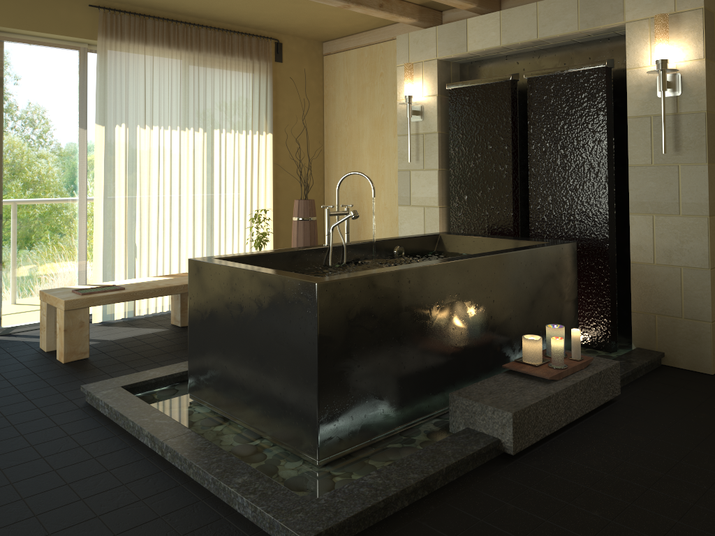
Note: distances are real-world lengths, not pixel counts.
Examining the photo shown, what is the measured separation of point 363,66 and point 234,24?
4.13 ft

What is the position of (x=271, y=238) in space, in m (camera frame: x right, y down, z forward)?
(-0.85, -0.20, 6.13)

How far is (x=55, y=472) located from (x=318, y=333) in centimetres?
124

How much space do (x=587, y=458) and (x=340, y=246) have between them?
6.11 ft

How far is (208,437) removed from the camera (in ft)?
9.37

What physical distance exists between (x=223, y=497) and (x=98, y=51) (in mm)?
3846

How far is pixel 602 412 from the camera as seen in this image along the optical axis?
10.3 ft

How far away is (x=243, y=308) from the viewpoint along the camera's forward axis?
2.88 meters

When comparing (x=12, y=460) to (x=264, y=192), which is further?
(x=264, y=192)

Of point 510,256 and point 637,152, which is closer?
point 510,256

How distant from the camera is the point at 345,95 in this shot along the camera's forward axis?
620 centimetres

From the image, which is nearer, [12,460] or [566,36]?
[12,460]

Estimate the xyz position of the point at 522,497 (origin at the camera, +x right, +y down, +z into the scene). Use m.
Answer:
(0.63, 0.91, 2.35)

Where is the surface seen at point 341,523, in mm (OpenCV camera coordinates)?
(-52, 882, 2058)

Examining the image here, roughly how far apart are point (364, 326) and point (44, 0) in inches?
147

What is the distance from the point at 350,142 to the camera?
6.22 meters

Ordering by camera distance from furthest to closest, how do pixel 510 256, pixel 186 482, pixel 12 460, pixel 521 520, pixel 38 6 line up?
pixel 38 6
pixel 510 256
pixel 12 460
pixel 186 482
pixel 521 520

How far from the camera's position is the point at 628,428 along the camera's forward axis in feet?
9.65

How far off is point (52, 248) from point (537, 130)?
3829 mm

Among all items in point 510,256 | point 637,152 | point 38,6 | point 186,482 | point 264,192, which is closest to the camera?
point 186,482

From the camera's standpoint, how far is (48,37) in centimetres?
472

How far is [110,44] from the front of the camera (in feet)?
16.0

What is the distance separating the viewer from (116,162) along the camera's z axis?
16.4 ft
